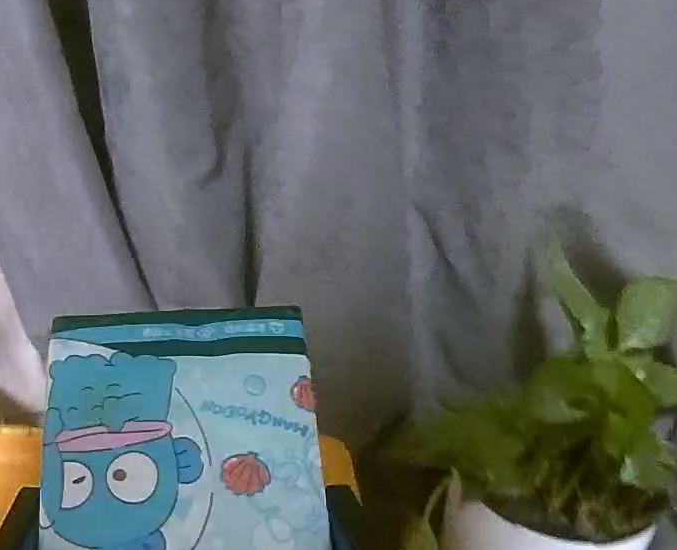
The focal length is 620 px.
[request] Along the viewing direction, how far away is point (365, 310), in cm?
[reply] 40.2 cm.
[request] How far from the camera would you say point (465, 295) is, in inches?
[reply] 18.5 in.
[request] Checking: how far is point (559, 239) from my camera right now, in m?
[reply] 0.377 m.
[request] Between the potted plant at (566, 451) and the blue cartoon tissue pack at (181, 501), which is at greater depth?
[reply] The potted plant.
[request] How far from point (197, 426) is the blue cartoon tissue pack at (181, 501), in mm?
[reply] 14 mm.
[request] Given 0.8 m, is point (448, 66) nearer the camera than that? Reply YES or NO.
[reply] YES.
